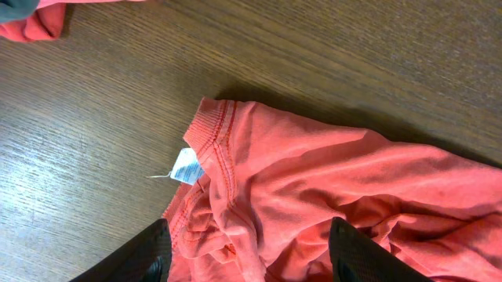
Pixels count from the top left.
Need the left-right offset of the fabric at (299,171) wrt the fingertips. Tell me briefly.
Roughly 3.4 centimetres right for the fabric at (299,171).
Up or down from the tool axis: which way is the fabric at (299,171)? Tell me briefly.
Shift down.
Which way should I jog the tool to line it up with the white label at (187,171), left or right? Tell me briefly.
I'd say left.
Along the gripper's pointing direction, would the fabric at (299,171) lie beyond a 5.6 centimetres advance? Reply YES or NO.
YES.
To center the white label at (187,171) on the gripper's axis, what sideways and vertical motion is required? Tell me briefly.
Move the gripper 4.8 centimetres left and 3.3 centimetres down.
